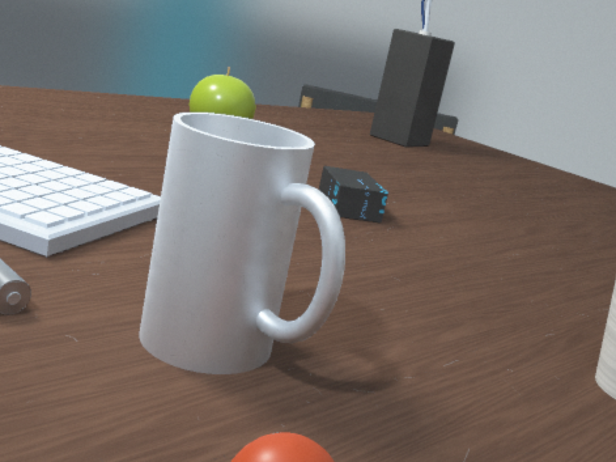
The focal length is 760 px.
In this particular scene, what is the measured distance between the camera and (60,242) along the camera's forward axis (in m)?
0.447

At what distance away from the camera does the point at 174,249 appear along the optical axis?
0.340 meters

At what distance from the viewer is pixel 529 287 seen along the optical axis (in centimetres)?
57.3

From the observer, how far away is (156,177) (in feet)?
2.151

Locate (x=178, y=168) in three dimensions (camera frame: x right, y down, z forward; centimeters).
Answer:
(-5.7, -2.8, 33.3)

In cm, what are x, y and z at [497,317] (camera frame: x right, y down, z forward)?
(12.5, 5.7, 49.7)

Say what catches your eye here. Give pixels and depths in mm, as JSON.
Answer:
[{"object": "mug", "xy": [233, 245], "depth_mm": 332}]

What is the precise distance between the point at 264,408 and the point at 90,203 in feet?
0.745

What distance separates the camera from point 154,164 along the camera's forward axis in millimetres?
698

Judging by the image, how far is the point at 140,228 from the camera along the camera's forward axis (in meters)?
0.522

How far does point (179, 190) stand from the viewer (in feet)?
1.094

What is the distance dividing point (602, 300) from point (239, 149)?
37.5cm

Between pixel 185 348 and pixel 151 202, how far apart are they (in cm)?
21.0

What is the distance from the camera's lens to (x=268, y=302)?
354mm
